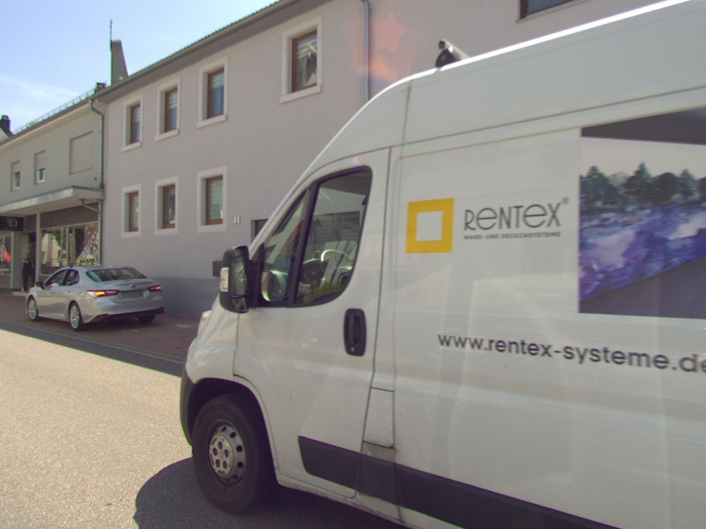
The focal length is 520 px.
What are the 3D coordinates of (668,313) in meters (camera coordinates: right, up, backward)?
(0.99, -0.15, -1.71)

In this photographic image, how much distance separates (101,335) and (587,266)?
36.2ft

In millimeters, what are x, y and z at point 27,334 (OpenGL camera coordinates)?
(-7279, -1503, -11304)

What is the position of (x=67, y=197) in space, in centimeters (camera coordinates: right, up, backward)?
(-917, 210, -1616)

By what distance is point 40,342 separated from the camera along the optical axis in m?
10.0

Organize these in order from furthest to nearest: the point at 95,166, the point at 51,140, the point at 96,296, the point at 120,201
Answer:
the point at 51,140
the point at 95,166
the point at 120,201
the point at 96,296

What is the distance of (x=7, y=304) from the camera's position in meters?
18.5

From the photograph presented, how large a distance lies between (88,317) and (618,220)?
11226mm

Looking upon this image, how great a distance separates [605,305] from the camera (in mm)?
1825

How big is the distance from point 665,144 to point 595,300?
55 centimetres

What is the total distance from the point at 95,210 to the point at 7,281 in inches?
359

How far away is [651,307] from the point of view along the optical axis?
5.74ft

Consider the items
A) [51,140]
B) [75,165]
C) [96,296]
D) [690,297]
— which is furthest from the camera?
[51,140]

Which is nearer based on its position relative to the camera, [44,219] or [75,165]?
[75,165]

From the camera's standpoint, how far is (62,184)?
19024mm

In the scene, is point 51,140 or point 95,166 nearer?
point 95,166

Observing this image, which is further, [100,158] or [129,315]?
[100,158]

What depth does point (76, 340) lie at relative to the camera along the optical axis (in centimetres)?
1040

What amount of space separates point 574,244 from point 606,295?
8.0 inches

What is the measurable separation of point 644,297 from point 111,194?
17314mm

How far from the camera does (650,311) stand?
174 centimetres

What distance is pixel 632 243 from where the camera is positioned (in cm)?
180

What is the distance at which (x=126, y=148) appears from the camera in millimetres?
15666
